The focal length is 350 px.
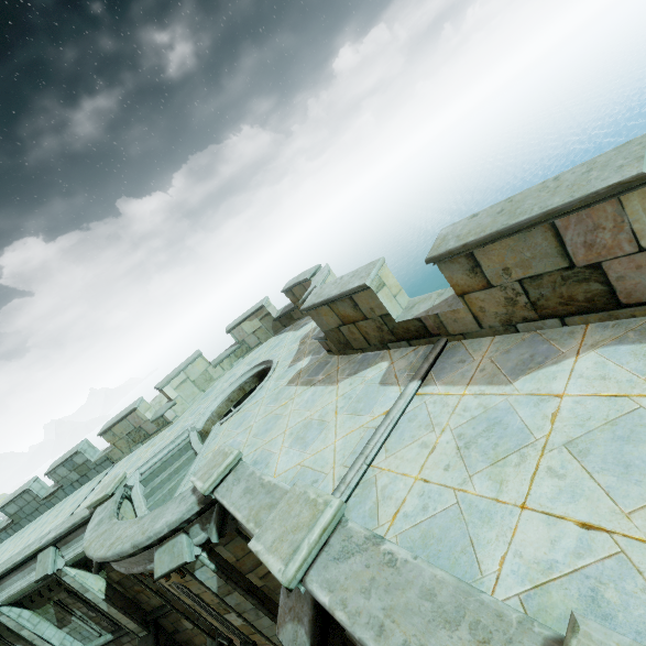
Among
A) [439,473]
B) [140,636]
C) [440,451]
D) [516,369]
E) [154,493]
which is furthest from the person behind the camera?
[140,636]

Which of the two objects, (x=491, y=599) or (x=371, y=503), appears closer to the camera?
(x=491, y=599)

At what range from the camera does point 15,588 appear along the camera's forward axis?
40.7 feet

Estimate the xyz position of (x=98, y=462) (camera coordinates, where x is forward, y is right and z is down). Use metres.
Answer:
(15.14, -9.49, 5.94)

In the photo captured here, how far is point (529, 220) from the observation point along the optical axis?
353 centimetres

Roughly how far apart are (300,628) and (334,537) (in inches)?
40.6

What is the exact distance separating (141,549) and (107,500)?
4724mm

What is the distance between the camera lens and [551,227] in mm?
3507

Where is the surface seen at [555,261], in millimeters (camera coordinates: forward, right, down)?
(3700, 2484, -653)

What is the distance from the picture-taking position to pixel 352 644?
384cm

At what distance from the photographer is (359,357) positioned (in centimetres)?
743

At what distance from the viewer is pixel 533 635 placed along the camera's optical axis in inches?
78.3

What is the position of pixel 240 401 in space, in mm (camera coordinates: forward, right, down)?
(15952, -3701, 3545)

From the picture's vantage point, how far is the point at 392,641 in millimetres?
2455

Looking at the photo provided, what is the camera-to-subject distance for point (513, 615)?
2124 mm

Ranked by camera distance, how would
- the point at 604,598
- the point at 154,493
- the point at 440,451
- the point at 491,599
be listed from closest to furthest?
the point at 604,598
the point at 491,599
the point at 440,451
the point at 154,493

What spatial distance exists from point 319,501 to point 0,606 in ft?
53.5

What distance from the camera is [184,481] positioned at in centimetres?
788

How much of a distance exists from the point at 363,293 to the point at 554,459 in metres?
3.83

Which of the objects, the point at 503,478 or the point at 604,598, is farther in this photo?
the point at 503,478

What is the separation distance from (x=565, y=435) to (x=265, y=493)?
3.93 meters

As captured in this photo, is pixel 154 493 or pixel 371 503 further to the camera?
pixel 154 493

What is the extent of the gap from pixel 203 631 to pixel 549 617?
11316 mm
